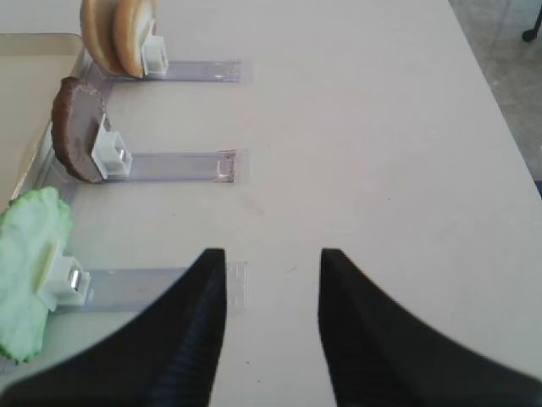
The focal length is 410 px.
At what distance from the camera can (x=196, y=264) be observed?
0.346ft

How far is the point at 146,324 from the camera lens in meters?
0.078

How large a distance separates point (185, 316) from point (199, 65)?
18.18 inches

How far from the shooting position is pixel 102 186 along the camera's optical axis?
393 millimetres

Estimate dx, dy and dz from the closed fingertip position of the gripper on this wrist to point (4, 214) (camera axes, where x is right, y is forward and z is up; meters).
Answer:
(-0.161, 0.129, 0.011)

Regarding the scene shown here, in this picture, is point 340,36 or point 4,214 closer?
point 4,214

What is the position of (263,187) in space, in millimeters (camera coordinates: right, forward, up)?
(-9, 393, 3)

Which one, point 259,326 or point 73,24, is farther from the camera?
point 73,24

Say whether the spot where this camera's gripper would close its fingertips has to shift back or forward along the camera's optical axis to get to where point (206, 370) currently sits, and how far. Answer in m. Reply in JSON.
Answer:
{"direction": "back", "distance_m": 0.028}

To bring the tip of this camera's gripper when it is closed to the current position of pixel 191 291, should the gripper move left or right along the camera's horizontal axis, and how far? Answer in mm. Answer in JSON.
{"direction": "left", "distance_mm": 18}

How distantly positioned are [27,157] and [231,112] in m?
0.209

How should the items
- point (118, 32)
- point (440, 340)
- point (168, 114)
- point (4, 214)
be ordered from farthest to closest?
point (168, 114), point (118, 32), point (4, 214), point (440, 340)

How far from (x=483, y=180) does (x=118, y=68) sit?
393 mm

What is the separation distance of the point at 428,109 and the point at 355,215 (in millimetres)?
169

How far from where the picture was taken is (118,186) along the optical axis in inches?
15.50

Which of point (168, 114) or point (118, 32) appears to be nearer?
point (118, 32)

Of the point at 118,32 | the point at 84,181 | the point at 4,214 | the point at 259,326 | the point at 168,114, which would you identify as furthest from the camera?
the point at 168,114

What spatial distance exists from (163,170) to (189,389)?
0.347 m

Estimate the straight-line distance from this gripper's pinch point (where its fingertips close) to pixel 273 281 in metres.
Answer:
0.220

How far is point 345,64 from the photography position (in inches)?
19.87

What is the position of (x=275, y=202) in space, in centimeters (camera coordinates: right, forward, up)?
(0.2, 38.3, -1.1)

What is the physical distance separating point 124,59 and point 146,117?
0.205 ft

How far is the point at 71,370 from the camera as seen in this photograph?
0.203 feet

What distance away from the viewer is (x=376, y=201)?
38.4cm

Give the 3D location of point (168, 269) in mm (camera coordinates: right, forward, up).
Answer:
(-87, 343, -65)

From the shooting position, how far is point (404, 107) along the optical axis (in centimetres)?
45.9

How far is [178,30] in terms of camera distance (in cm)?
54.8
